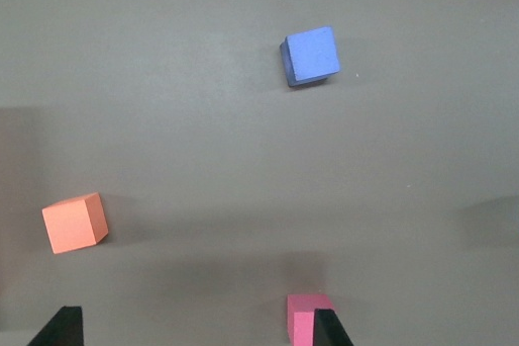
Q: distance gripper fingertips→the blue block @ 309,53? Tell me briefly.
A: From the end effector fingertips to the blue block @ 309,53 it is 410 millimeters.
